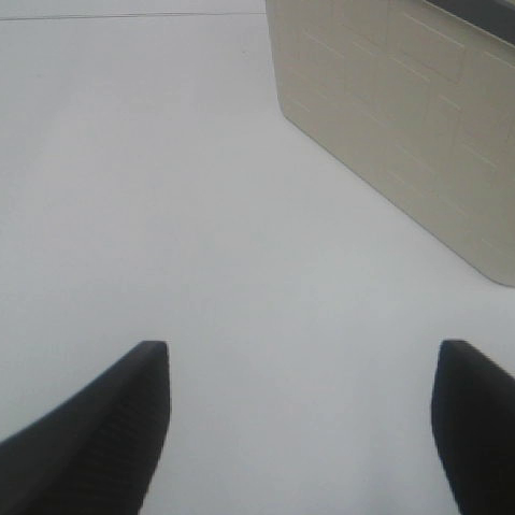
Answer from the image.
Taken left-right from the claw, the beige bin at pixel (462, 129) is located 4.3 in right.
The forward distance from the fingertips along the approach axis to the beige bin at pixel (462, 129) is 9.8 in.
